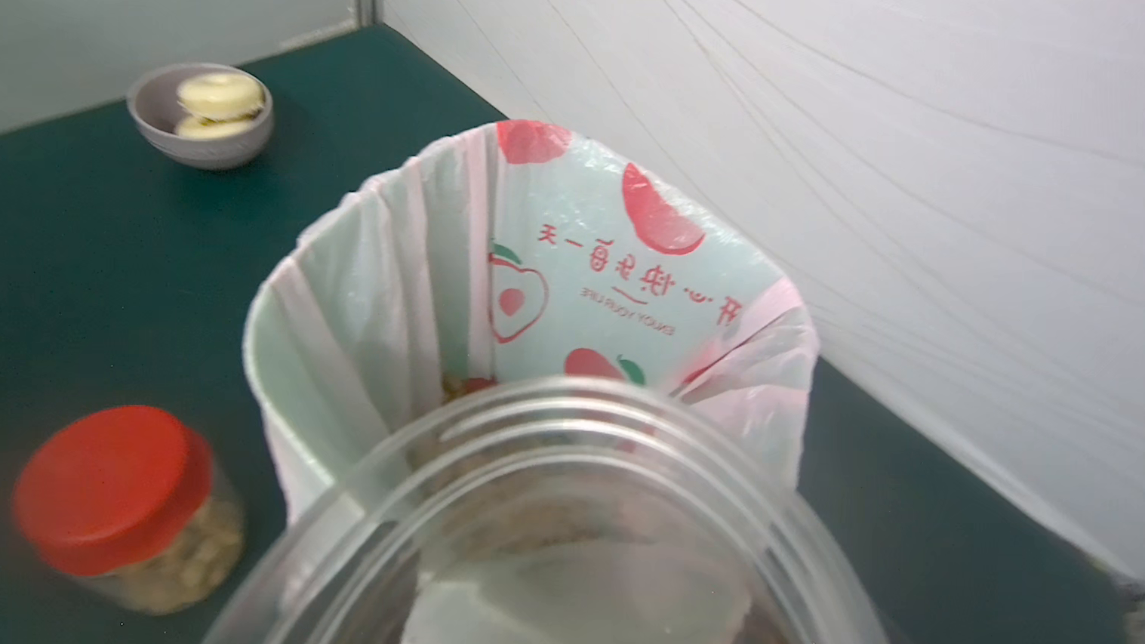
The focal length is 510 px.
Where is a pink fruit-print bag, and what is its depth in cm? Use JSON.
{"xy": [515, 258], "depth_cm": 33.1}
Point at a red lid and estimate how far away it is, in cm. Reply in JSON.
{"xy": [112, 485], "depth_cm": 24.8}
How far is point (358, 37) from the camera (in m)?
0.776
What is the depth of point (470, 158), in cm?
28.0
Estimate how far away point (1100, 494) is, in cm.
53.0
